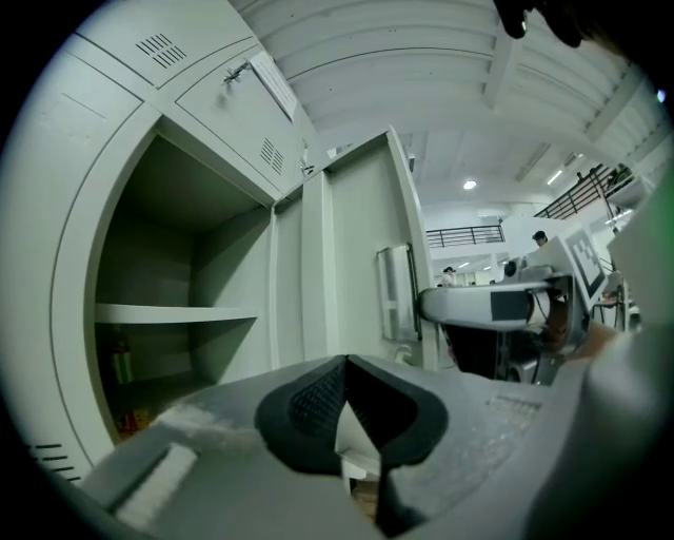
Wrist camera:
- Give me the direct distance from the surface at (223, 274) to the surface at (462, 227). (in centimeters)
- 638.2 cm.
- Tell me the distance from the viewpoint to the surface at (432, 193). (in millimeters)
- 4588 mm.
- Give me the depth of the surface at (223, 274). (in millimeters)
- 342 mm.
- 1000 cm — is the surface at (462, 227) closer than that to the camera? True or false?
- True.
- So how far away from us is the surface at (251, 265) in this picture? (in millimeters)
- 314 mm.
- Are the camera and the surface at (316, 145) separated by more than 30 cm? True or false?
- True.
